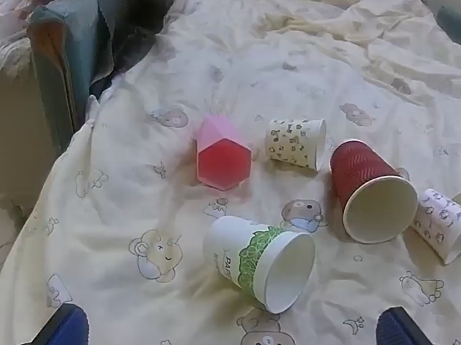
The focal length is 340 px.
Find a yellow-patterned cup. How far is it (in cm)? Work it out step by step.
Position in the image: (297, 143)
Edges: (266, 132), (323, 147)
Span in the image = √((323 - 266)² + (147 - 132)²) = 59 px
Physical span ≈ 7.5 cm
Depth = focal length × physical span / span in the image = 340 × 7.5 / 59 = 43.2 cm
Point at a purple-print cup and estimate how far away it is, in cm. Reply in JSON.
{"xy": [442, 224], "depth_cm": 32.4}
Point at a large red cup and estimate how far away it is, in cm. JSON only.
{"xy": [370, 200], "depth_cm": 33.4}
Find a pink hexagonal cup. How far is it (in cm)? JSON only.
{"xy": [222, 158], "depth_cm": 38.5}
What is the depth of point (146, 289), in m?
0.293
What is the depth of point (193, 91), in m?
0.517
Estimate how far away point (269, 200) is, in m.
0.394
